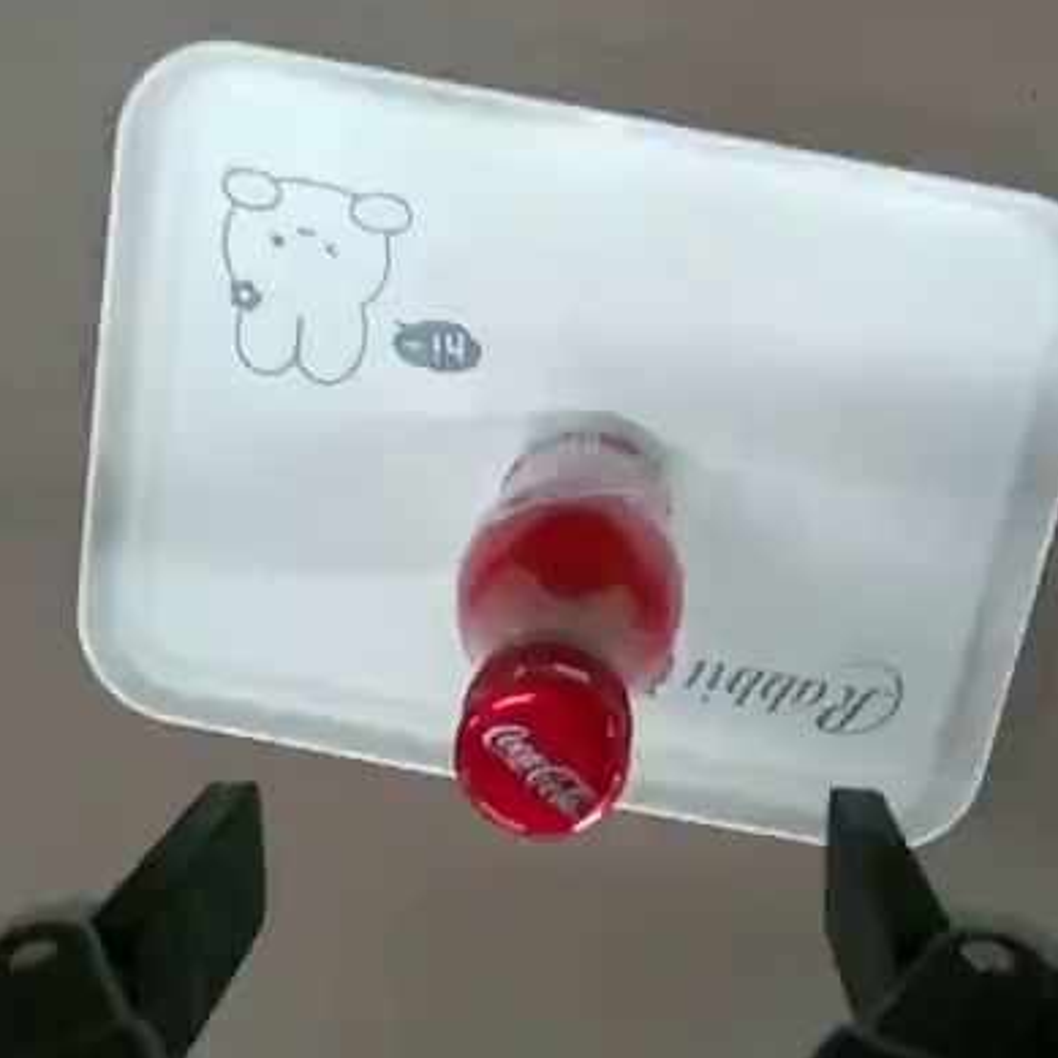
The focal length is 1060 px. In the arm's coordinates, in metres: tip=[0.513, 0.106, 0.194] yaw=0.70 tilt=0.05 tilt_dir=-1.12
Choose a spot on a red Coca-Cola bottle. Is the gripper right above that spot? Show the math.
Red Coca-Cola bottle: pixel (567, 588)
Spot straight below the gripper: (554, 783)
Gap right in the image: about -0.001 m
Gap up in the image: about 0.016 m
Image right, in the arm's axes = (cos(yaw), sin(yaw)) = (cos(0.70), sin(0.70)) = (0.765, 0.644)
Image up, in the arm's axes = (-sin(yaw), cos(yaw)) = (-0.644, 0.765)
Move = gap right * image right + gap up * image up = -0.001 * (0.765, 0.644) + 0.016 * (-0.644, 0.765) = (-0.011, 0.012) m
Goal = tip + move = (0.513, 0.106) + (-0.011, 0.012) = (0.502, 0.118) m
Length of the move = sqrt((-0.011)^2 + 0.012^2) = 0.016 m
Lined up (within 0.02 m)? 0.016 < 0.02, so yes
